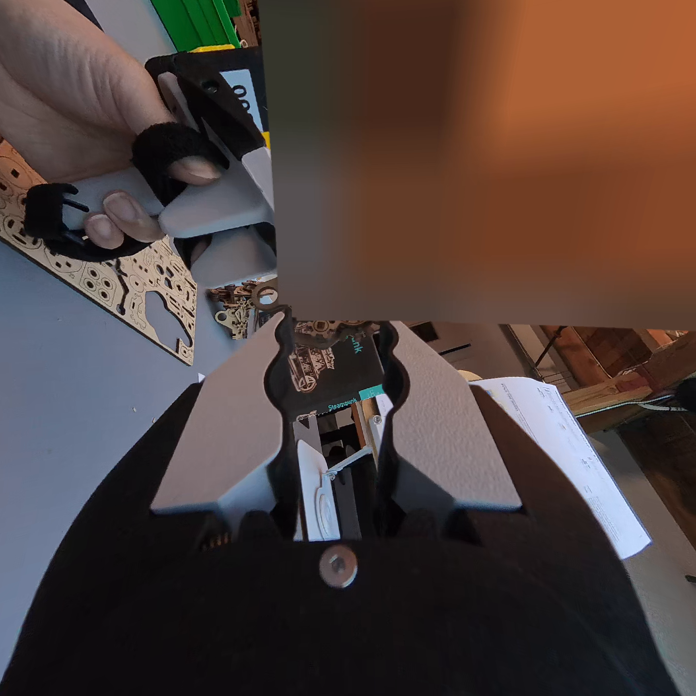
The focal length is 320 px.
Which is the more distant of the surface at (76, 208) and the surface at (49, 280)?
=> surface at (49, 280)
closest to cam between the surface at (674, 397) and the surface at (625, 548)?
=> surface at (625, 548)
For the log: distance between the surface at (625, 548) and the surface at (153, 282), in cm? Roughly is fine. Digits only.
=> 67
